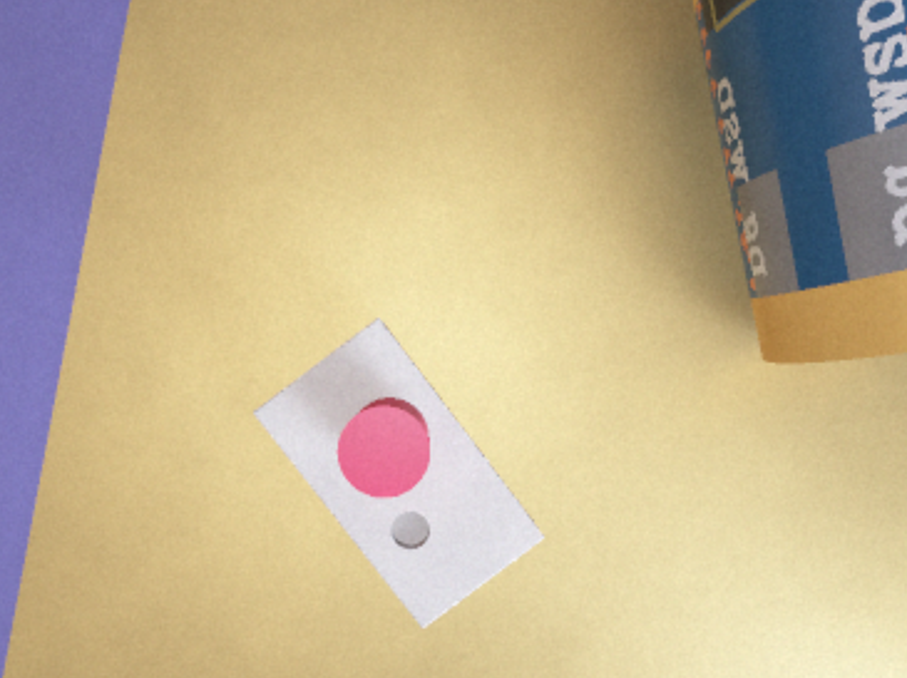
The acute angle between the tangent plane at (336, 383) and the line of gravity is 90°.
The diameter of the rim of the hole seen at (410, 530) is 0.4 in.
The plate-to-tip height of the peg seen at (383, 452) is 0.9 in.
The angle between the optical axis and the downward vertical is 3°.
